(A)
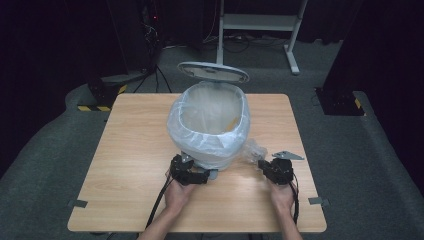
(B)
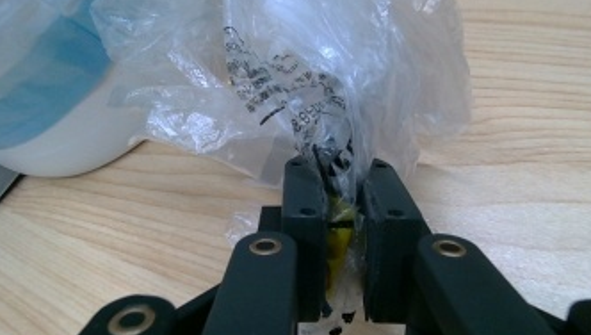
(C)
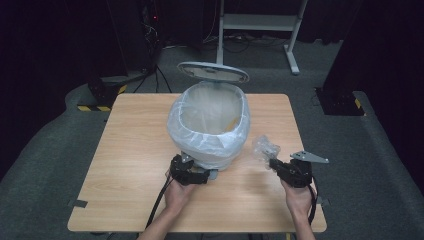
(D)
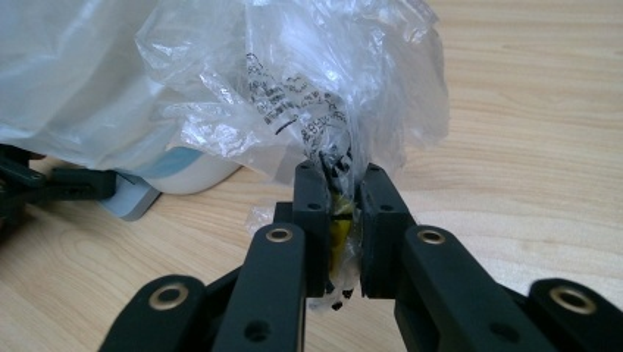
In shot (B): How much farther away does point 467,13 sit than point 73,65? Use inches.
2.1in
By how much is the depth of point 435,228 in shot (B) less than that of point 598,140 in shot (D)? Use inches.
2.8in
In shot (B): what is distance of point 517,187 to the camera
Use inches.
5.2in
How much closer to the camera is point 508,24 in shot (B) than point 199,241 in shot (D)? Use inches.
1.8in
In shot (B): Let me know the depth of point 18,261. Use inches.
6.1in
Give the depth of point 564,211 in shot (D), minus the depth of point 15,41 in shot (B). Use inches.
2.6in
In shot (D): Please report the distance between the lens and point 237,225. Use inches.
8.7in
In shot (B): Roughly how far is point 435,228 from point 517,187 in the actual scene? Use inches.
1.3in
